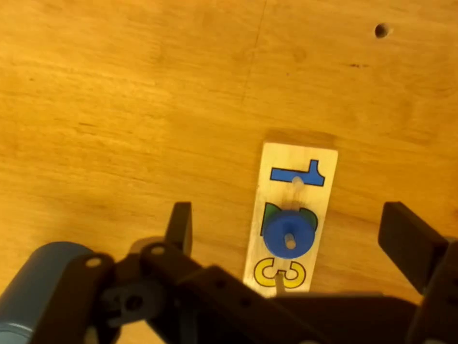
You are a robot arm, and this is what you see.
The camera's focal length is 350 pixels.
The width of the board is 5 cm.
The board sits 26 cm from the camera.
